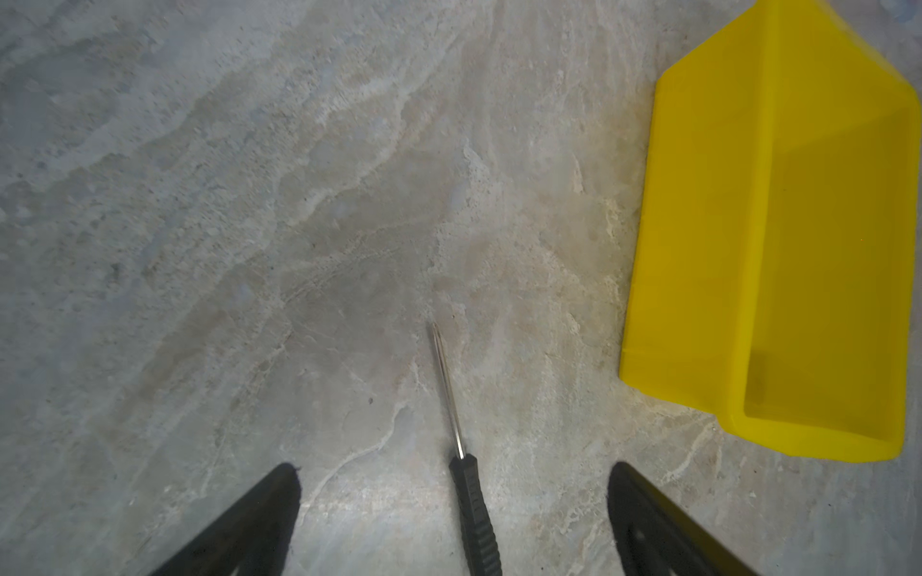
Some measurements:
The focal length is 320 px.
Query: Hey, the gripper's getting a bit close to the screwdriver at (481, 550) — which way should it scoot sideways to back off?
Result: left
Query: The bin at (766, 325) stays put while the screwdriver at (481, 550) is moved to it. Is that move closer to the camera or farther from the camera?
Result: farther
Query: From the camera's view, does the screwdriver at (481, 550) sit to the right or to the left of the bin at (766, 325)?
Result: left
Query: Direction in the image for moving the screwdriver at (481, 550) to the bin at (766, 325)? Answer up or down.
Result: up
